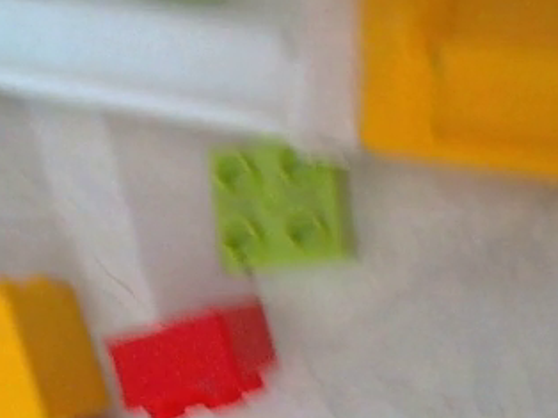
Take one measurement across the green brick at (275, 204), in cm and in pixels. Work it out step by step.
Physical size ≈ 3.2 cm
Endpoints: (217, 211), (346, 197)
Size in the image = √((346 − 217)² + (211 − 197)²) = 130 px
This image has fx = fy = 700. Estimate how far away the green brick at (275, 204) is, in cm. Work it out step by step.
Depth = focal length × physical size ÷ size in the image = 700 × 3.2 ÷ 130 = 17.2 cm
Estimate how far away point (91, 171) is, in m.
0.21
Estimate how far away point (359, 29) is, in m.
0.13
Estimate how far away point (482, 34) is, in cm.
16.7
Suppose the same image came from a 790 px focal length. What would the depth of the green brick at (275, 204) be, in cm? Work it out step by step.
Depth = focal length × physical size ÷ size in the image = 790 × 3.2 ÷ 130 = 19.4 cm
